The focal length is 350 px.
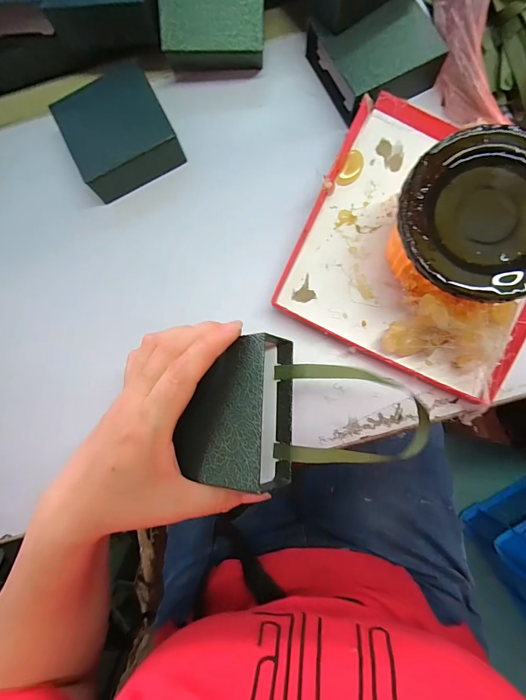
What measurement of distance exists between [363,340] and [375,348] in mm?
12

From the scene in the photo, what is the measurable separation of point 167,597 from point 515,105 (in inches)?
24.84

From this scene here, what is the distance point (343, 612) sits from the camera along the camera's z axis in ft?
0.801

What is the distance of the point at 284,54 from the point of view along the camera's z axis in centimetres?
34.5

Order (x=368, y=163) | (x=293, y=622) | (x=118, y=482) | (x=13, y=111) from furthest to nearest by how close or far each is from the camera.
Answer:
1. (x=13, y=111)
2. (x=368, y=163)
3. (x=293, y=622)
4. (x=118, y=482)

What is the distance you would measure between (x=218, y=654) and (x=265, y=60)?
49.2 cm

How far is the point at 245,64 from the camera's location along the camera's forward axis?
0.344m

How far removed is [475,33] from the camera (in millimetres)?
283

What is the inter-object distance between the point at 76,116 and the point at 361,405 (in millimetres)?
366

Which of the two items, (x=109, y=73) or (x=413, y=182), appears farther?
(x=109, y=73)

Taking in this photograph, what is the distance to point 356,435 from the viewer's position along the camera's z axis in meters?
0.296

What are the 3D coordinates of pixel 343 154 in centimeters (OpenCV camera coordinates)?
(6.8, -16.5, 29.6)

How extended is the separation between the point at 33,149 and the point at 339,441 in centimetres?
42.4

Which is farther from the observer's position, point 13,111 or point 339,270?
point 13,111

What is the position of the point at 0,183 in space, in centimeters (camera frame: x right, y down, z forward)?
(-27.6, -17.5, 36.6)

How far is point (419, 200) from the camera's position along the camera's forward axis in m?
0.233

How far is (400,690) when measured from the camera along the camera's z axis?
7.39 inches

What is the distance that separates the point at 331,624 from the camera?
0.230 metres

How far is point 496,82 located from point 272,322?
27.7cm

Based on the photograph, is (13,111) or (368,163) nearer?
(368,163)

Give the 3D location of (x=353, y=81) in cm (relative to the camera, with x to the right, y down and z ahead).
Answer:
(7.7, -22.8, 29.7)

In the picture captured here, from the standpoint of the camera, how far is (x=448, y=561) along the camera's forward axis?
14.85 inches

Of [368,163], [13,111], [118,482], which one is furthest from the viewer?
[13,111]
